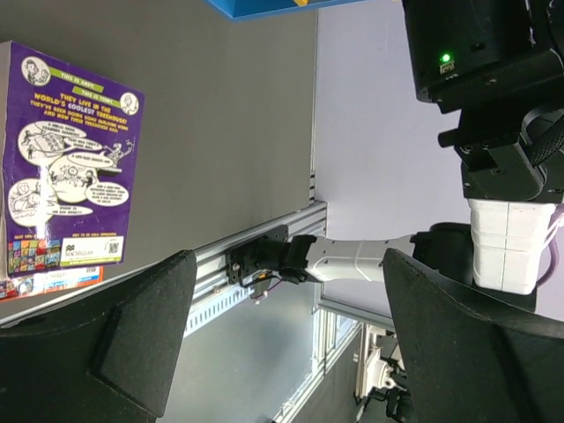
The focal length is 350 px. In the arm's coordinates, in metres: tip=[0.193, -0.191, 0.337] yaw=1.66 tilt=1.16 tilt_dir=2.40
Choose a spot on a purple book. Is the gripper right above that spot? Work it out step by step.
Purple book: at (66, 167)
Going straight down, the gripper lands at: (12, 203)
Gap right in the picture ≈ 0.047 m
Gap up in the picture ≈ 0.026 m
Picture right, in the arm's axes = (cos(yaw), sin(yaw)) = (cos(1.66), sin(1.66)) = (-0.089, 0.996)
Picture up, in the arm's axes = (-sin(yaw), cos(yaw)) = (-0.996, -0.089)
Move = gap right × picture right + gap up × picture up = 0.047 × (-0.089, 0.996) + 0.026 × (-0.996, -0.089) = (-0.030, 0.044) m
Target = tip + move = (0.193, -0.191) + (-0.030, 0.044) = (0.163, -0.147) m
Length of the move = √((-0.030)² + 0.044²) = 0.053 m
Lined up (within 0.02 m)? 0.053 ≥ 0.02, so no
